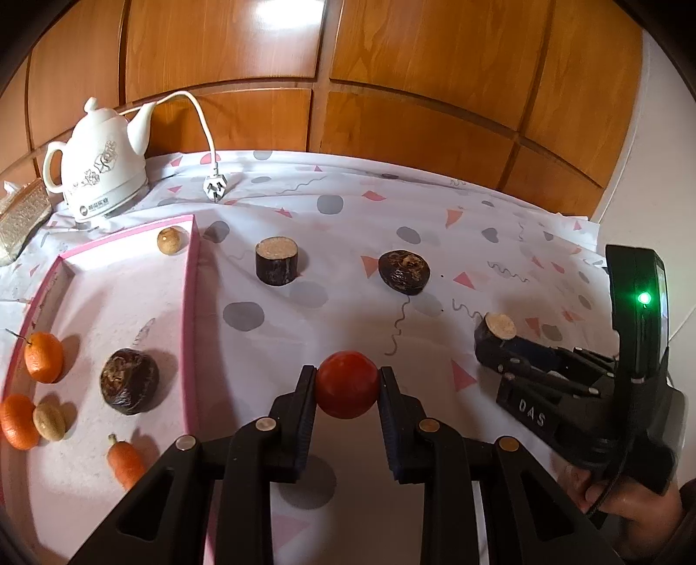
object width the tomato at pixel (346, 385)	2.7 cm.
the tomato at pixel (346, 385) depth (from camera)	10.3 cm.
